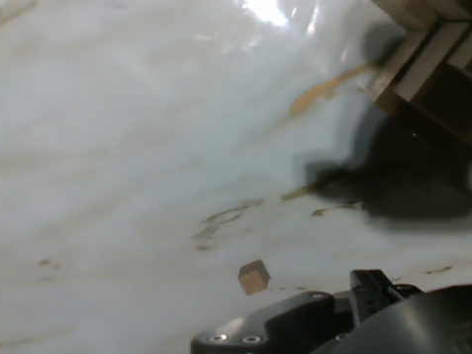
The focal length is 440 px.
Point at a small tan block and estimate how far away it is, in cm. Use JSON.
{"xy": [253, 276], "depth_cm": 37.7}
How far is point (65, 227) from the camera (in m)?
0.39
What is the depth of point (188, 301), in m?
0.41
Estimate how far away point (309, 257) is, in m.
0.39
